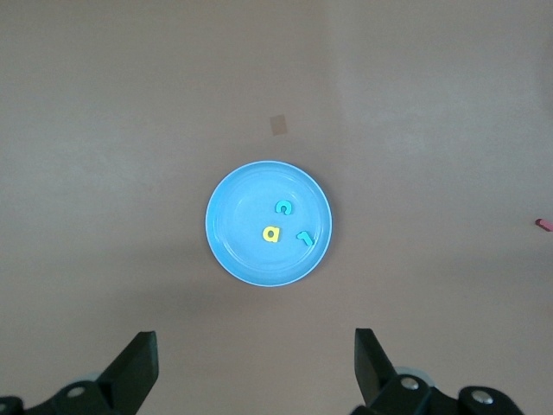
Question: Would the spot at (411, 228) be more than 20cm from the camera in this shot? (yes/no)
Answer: Yes

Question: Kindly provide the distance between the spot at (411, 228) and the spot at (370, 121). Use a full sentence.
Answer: In the real scene, the spot at (411, 228) and the spot at (370, 121) are separated by 18.2cm, point to point.

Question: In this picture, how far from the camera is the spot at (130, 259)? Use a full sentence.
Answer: The image puts the spot at (130, 259) at a depth of 56.6cm.

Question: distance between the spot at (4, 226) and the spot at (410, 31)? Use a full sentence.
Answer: The actual distance between the spot at (4, 226) and the spot at (410, 31) is close to 74.2cm.

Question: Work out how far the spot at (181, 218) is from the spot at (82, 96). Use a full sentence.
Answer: The Euclidean distance from the spot at (181, 218) to the spot at (82, 96) measures 25.7cm.

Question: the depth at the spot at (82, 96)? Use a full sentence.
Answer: The image puts the spot at (82, 96) at a depth of 54.5cm.

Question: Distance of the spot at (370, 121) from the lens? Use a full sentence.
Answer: In this image, the depth of the spot at (370, 121) is roughly 52.2cm.

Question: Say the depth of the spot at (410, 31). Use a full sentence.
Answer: Seen from the camera, the spot at (410, 31) lies at a depth of 50.6cm.

